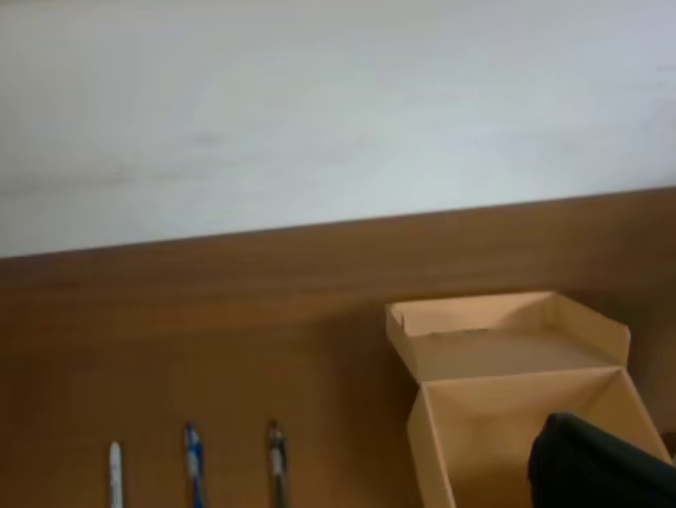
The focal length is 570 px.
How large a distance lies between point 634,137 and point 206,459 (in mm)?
650

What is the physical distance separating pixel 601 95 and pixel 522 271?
227 millimetres

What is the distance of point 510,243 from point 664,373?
0.741ft

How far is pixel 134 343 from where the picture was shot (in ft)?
2.210

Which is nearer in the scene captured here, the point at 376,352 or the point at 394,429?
the point at 394,429

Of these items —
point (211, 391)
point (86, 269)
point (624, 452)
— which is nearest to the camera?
point (624, 452)

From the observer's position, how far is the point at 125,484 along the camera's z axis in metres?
0.575

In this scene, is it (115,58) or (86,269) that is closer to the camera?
(115,58)

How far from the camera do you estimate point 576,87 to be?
0.681 m

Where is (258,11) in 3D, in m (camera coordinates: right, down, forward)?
(-0.076, -0.232, 0.535)

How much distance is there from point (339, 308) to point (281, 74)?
0.290 metres

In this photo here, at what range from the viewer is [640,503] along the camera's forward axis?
75 millimetres

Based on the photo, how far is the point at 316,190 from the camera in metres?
0.747

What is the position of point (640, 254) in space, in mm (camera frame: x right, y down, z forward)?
(384, -1, 785)

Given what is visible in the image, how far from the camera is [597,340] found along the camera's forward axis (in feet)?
2.066

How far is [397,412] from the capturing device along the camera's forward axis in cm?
63.8

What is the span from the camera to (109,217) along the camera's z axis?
720mm

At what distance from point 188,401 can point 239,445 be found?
0.258 feet

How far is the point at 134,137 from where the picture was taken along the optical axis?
62.5 cm

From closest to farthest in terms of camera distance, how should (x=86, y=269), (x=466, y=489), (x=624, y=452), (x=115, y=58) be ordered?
(x=624, y=452) < (x=115, y=58) < (x=466, y=489) < (x=86, y=269)

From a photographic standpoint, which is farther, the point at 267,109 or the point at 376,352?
the point at 376,352

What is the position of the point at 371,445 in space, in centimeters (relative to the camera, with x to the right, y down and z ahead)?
(3.3, 20.2, 61.5)

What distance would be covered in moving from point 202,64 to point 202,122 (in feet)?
0.245
